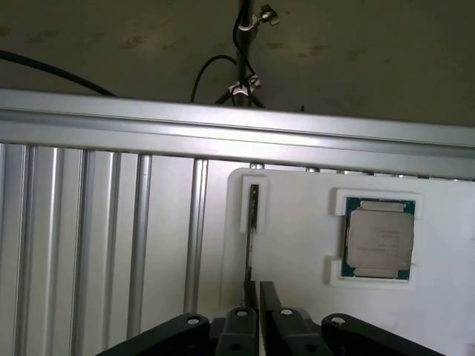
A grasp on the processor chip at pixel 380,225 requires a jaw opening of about 1.7 inches.
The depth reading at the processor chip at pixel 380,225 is 7.4 inches.
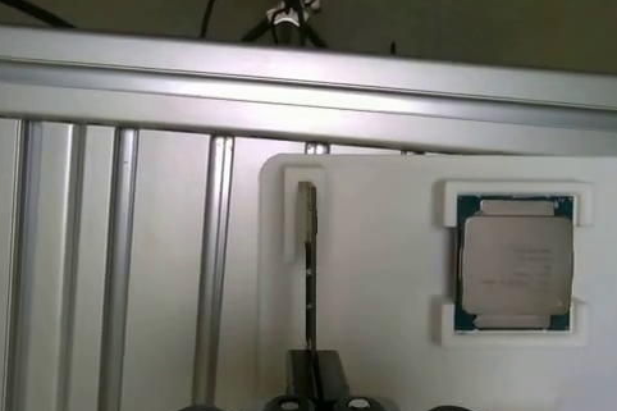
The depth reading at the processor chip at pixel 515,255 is 7.5 inches.
